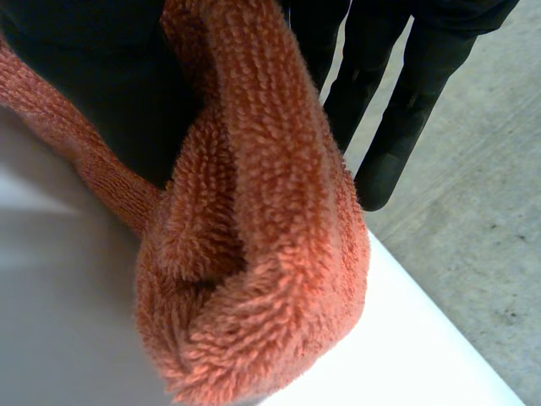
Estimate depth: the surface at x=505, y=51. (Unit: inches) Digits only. 21.6
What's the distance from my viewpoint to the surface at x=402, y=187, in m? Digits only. 0.607
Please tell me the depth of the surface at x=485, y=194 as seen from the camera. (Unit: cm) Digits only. 53.9
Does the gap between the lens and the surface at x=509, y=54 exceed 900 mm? No
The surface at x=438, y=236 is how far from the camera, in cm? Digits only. 56.7
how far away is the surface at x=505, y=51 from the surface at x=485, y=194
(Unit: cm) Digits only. 24.3
